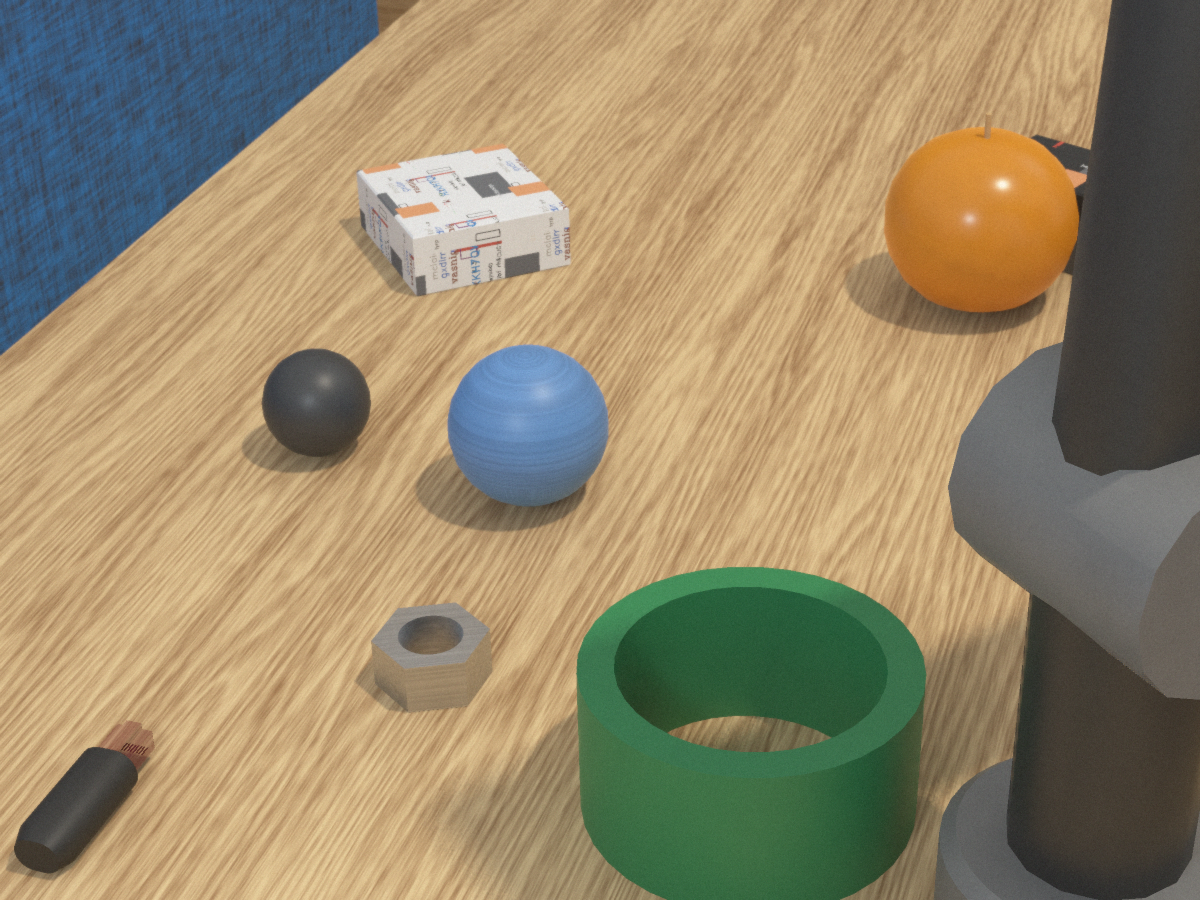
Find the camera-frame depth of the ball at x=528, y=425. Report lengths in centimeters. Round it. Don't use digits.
seventy-one centimetres
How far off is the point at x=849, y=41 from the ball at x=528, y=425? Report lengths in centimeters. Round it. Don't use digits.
fifty-one centimetres
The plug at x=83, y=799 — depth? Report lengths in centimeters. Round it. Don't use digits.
fifty-nine centimetres
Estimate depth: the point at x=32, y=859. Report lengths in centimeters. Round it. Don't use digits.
fifty-eight centimetres
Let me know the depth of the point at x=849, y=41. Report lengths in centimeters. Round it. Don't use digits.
one hundred fourteen centimetres
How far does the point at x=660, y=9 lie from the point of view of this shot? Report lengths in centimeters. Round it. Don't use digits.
one hundred nineteen centimetres
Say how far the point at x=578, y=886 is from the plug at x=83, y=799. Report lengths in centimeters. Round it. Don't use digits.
fourteen centimetres
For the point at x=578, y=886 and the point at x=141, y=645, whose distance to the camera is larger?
the point at x=141, y=645
